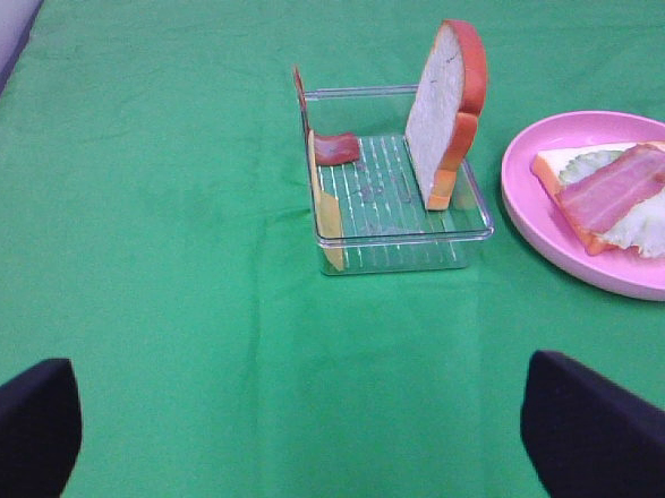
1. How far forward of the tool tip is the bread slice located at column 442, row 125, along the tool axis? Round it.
Around 0.35 m forward.
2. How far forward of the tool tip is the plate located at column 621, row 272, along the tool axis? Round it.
Around 0.30 m forward.
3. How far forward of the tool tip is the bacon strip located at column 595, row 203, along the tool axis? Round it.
Around 0.33 m forward.
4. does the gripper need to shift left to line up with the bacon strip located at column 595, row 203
no
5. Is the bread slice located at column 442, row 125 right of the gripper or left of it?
Going by the photo, right.
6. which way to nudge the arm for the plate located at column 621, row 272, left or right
Hmm, right.
